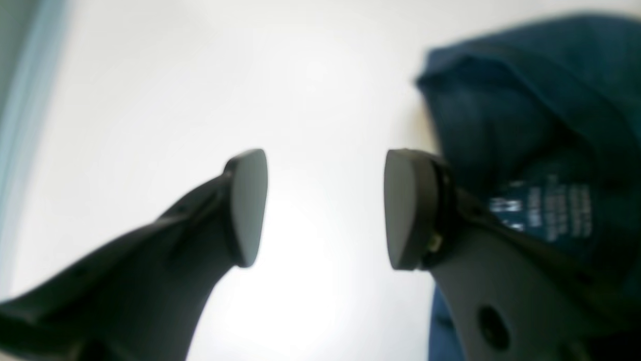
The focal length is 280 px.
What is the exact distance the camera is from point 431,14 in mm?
178

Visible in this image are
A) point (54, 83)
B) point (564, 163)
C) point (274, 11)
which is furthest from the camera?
point (54, 83)

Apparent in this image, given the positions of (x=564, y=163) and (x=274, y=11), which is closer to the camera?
(x=564, y=163)

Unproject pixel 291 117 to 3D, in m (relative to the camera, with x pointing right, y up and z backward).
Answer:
(-0.021, 0.045, -0.205)

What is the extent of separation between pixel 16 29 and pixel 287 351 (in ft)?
1.583

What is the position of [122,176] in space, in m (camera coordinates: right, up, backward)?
(-0.182, 0.004, -0.263)

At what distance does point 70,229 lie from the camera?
0.930 ft

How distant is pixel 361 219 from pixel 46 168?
34.8cm

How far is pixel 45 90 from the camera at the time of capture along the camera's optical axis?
12.72 inches

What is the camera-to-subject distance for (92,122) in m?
0.287

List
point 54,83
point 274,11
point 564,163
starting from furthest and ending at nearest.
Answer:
point 54,83, point 274,11, point 564,163

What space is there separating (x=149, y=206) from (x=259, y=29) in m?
0.173

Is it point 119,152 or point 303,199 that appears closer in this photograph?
point 303,199

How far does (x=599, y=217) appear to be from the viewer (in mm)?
143

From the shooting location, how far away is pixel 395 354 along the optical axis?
164 millimetres

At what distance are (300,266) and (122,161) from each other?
7.88 inches

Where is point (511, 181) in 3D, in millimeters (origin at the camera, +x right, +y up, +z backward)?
(111, -1, -161)

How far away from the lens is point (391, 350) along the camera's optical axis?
0.541 feet

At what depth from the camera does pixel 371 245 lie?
0.176 meters

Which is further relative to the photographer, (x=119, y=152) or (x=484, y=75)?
(x=119, y=152)

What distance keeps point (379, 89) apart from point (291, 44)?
0.077 metres

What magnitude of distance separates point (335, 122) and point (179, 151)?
0.450ft

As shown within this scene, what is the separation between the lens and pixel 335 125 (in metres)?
0.192
